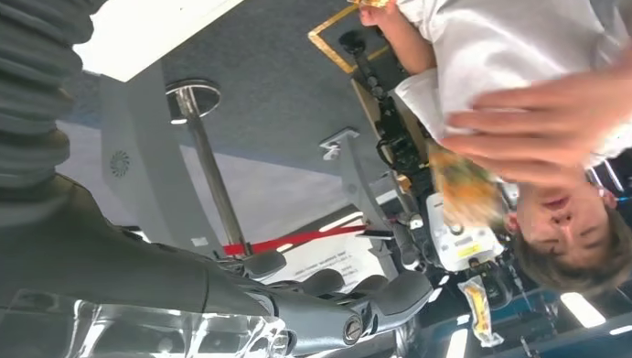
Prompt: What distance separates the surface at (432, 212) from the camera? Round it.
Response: 6 ft

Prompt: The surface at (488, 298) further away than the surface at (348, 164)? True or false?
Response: False

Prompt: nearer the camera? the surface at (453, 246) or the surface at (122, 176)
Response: The surface at (122, 176)

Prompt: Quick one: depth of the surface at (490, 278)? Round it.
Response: 6 ft

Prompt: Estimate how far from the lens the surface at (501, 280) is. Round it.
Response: 6 ft

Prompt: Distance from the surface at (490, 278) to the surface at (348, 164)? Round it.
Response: 7 ft

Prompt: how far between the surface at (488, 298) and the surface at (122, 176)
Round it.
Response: 6 ft

